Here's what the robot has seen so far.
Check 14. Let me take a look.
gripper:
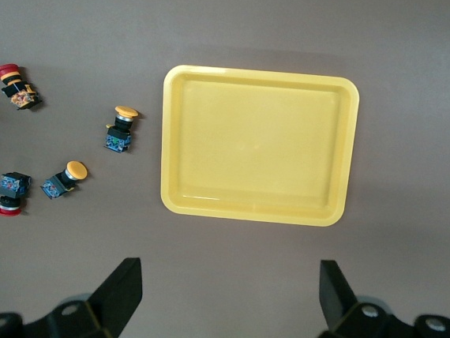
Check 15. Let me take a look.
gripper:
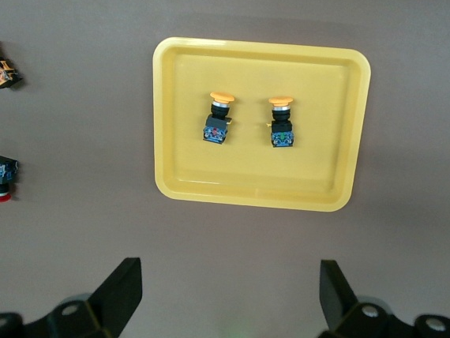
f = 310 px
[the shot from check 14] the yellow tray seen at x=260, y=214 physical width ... 33.4cm.
